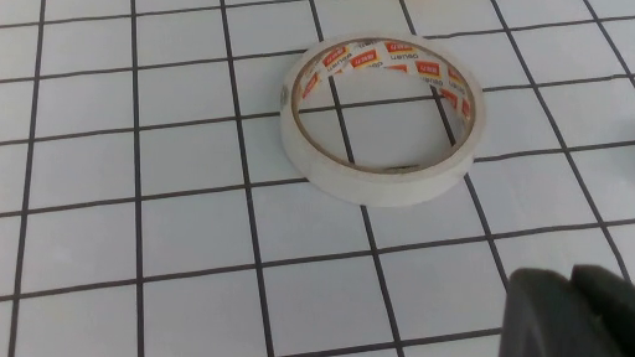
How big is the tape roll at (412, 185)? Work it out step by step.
Actual size ≈ 9.4 cm
Edges: (280, 119), (484, 119)
Apparent size = 484 - 280 = 204 px
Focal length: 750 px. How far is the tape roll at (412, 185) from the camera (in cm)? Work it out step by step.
Distance = focal length · actual size / apparent size = 750 · 9.4 / 204 = 34.6 cm
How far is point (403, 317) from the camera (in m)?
0.305
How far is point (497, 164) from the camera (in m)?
0.354
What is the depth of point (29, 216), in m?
0.340
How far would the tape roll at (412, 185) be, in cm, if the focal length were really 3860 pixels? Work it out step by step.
Distance = focal length · actual size / apparent size = 3860 · 9.4 / 204 = 177.9 cm
